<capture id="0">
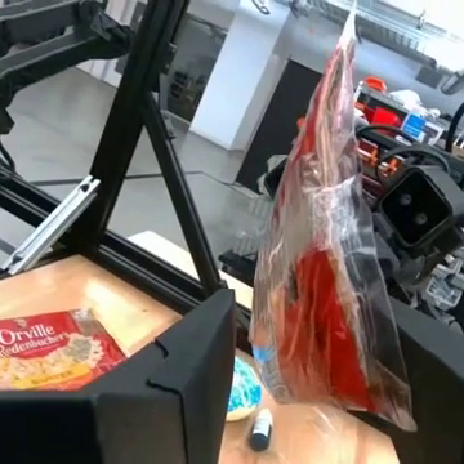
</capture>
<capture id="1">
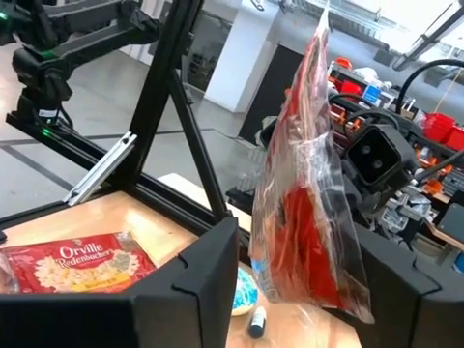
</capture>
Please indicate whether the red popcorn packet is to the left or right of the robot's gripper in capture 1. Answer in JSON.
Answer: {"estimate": "left"}
